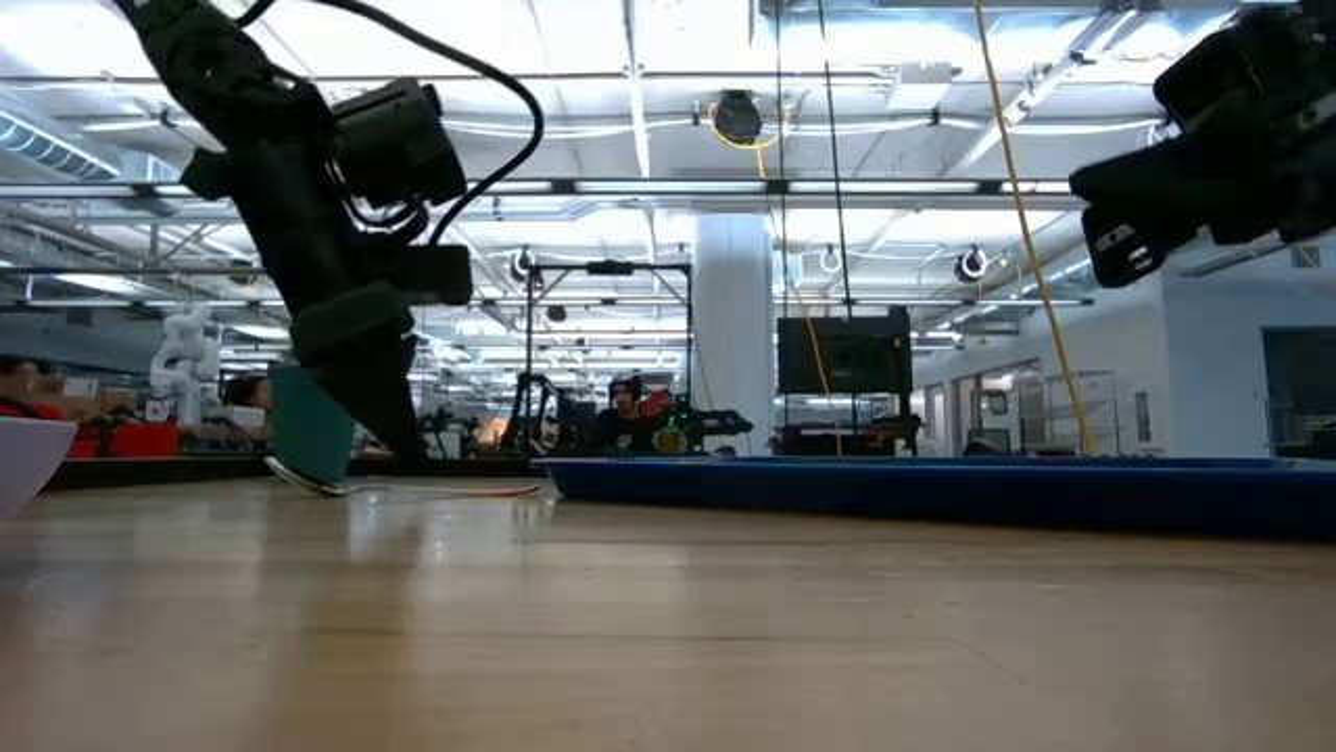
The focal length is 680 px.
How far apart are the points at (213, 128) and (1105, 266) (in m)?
0.553
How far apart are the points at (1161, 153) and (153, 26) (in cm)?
54.9
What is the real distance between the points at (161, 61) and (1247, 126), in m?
0.563
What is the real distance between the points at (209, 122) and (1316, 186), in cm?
58.3
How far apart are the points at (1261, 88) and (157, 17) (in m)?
0.602
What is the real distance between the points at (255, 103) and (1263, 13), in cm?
54.1
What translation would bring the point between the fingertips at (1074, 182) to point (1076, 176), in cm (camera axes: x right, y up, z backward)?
-0.1, 0.2, 0.3
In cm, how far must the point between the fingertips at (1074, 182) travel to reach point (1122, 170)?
2.1
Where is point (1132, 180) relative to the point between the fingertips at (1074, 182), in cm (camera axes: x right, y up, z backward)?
2.3, -0.2, 1.0
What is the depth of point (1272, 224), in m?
0.343
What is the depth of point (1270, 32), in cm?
33.9
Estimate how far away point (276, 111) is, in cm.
41.1
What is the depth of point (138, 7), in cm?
39.5
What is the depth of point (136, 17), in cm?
39.5
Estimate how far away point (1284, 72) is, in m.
0.343
